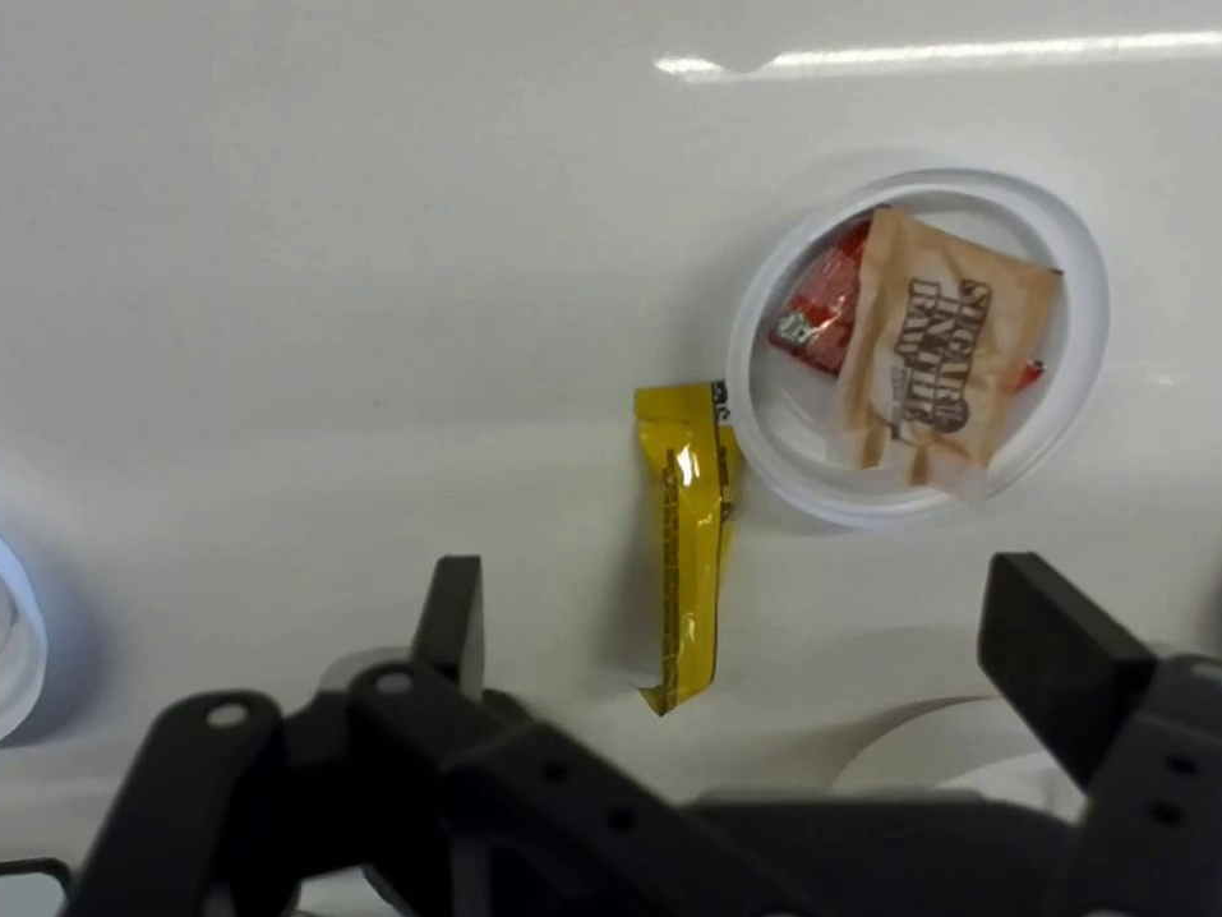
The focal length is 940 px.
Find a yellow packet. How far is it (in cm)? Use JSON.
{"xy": [685, 549], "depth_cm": 25.6}
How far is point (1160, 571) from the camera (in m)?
0.278
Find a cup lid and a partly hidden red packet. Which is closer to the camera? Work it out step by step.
Cup lid: pixel (793, 415), depth ≈ 25.0 cm
Partly hidden red packet: pixel (824, 302), depth ≈ 22.0 cm
Depths: 22.0 < 25.0
Closer: partly hidden red packet
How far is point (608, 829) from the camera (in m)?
0.083
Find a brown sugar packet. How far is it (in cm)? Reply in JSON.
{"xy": [946, 345], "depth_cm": 21.4}
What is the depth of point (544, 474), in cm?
25.6
